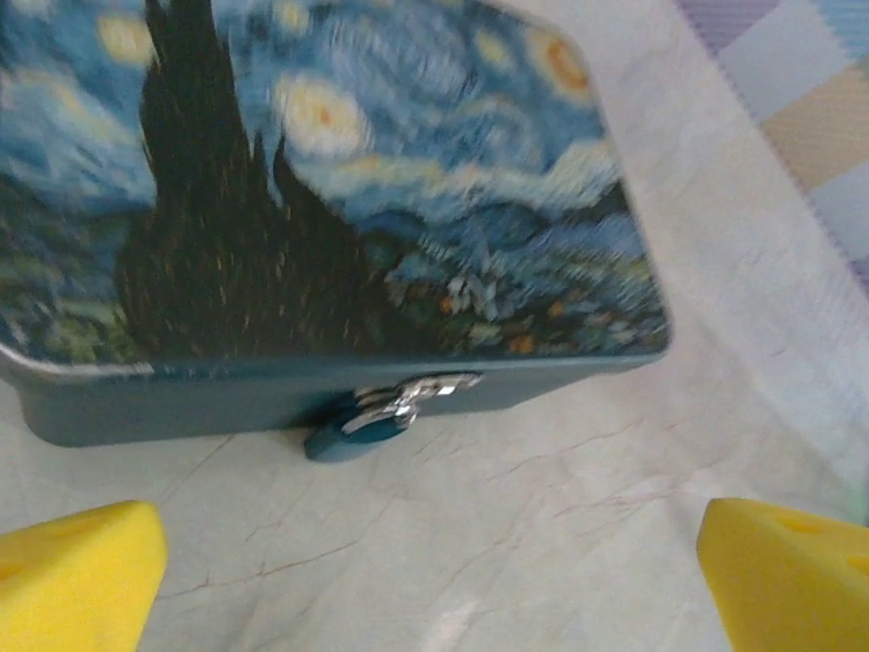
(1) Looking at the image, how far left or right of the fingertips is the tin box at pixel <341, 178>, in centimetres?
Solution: 2.0 centimetres left
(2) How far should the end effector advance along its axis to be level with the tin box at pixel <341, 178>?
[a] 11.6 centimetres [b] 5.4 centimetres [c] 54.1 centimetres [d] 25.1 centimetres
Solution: b
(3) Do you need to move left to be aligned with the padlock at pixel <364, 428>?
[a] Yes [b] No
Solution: a
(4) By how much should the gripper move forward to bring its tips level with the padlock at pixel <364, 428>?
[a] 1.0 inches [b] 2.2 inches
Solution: b
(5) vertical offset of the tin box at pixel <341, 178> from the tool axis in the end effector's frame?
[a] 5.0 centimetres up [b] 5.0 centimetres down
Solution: a
